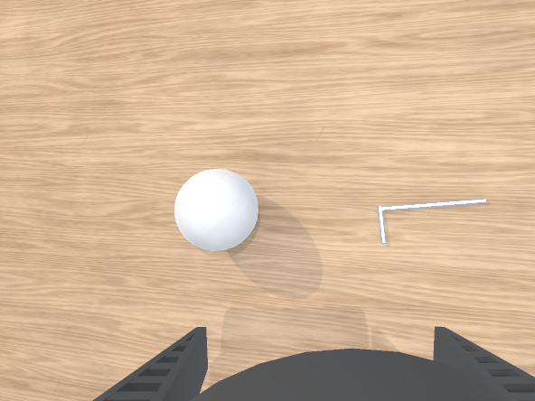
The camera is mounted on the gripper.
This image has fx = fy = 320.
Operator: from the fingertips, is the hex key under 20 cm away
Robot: Yes.
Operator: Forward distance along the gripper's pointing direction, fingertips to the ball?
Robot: The ball is 9.6 cm ahead.
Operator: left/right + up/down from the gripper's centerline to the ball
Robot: The offset is 5.6 cm to the left and 2.6 cm up.
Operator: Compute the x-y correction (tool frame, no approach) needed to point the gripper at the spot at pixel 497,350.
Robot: About 12.0 cm to the right and 6.4 cm down.
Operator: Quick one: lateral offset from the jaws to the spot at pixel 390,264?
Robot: Best guess: 5.9 cm to the right.
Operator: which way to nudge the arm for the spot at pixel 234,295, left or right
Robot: That's left.
